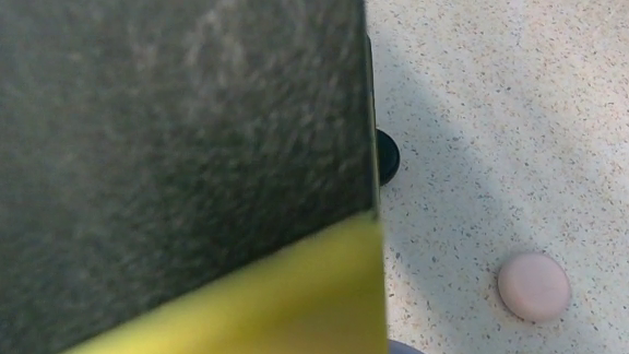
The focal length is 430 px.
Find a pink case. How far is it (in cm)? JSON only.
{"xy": [533, 285], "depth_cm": 29.0}
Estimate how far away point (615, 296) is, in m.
0.317
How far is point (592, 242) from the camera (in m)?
0.333
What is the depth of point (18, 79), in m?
0.029
